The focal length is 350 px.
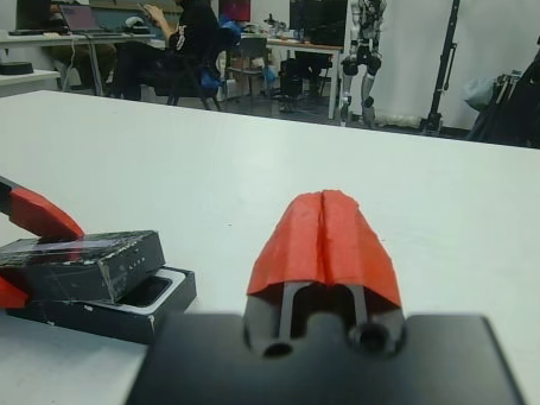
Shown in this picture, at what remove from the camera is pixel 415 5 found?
9.690ft

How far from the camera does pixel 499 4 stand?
2713mm

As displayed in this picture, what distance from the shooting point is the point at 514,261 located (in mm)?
283

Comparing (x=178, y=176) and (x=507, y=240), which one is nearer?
(x=507, y=240)

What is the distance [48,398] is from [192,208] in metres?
0.209

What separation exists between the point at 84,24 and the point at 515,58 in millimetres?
3318

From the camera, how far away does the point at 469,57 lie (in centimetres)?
291.8

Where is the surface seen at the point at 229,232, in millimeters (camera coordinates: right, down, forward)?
(-36, 28, 331)

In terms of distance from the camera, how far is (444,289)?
25.5 centimetres

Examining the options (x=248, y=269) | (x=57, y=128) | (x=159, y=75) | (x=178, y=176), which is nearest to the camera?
(x=248, y=269)

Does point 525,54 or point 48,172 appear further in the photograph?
point 525,54

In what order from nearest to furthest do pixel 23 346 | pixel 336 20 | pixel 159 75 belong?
pixel 23 346 < pixel 159 75 < pixel 336 20

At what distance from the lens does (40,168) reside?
463 millimetres

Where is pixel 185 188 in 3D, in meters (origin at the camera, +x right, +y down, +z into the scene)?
(-0.092, -0.015, 0.413)

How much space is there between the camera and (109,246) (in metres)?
0.222

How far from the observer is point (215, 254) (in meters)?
0.298

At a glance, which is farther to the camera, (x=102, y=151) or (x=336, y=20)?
(x=336, y=20)

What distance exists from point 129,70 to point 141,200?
2463mm

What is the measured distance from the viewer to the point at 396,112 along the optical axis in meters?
3.272

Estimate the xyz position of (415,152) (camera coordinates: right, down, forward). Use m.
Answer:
(0.229, -0.079, 0.539)

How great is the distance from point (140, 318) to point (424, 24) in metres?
3.448

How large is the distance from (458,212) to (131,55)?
260.9 centimetres

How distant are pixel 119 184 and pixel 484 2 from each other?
11.119 feet
